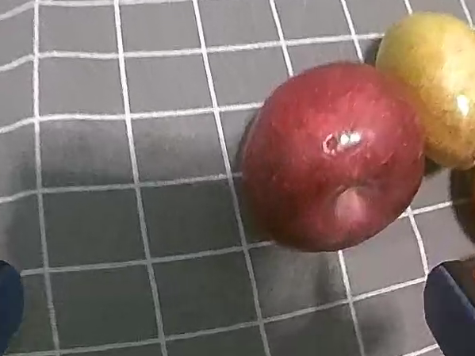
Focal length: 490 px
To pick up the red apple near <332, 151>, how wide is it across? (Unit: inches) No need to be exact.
~3 inches
